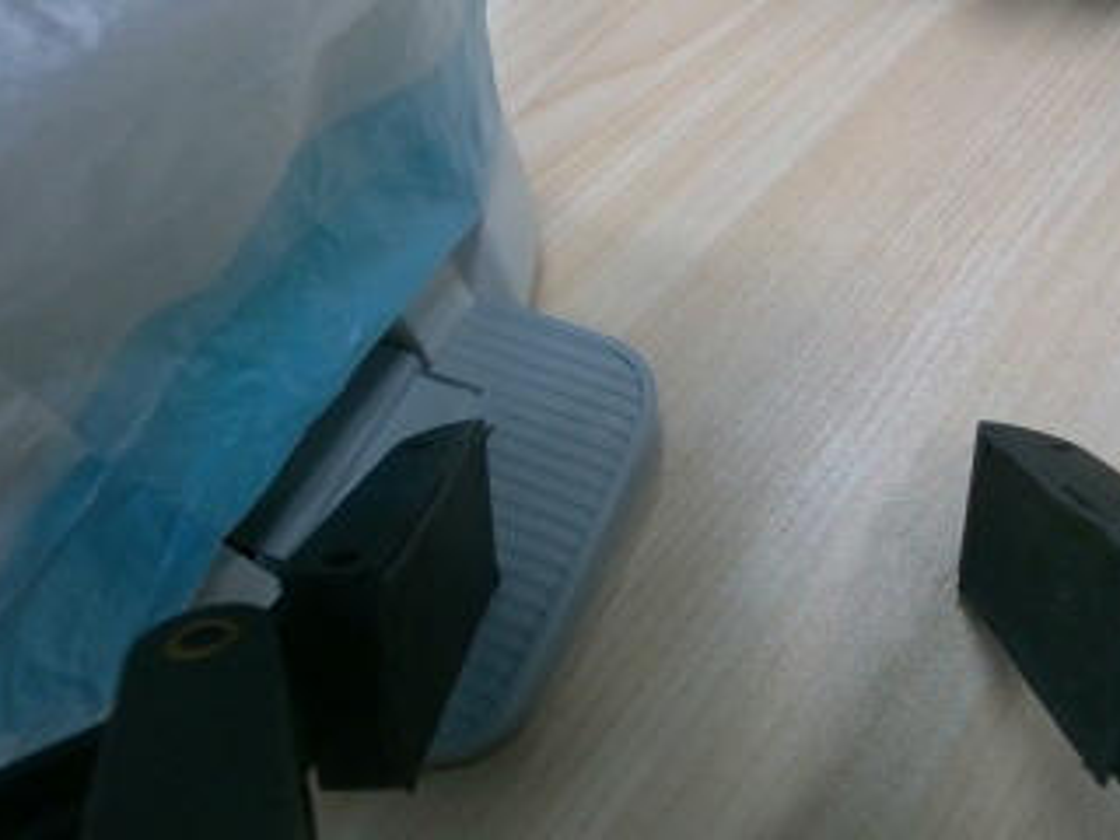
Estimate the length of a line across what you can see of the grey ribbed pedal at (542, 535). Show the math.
Real size ~ 6.0 cm
Endpoints: (541, 688), (544, 317)
Size in pixels = sqrt((544 - 541)**2 + (688 - 317)**2) = 371 px
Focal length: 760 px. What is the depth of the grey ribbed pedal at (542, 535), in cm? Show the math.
Distance from the camera = focal length * real size / size in pixels = 760 * 6.0 / 371 = 12.3 cm
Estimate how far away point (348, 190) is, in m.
0.10
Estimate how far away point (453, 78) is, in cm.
10.3
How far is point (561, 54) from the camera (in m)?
0.20
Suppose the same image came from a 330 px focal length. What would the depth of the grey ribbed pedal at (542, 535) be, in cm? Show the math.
Distance from the camera = focal length * real size / size in pixels = 330 * 6.0 / 371 = 5.3 cm
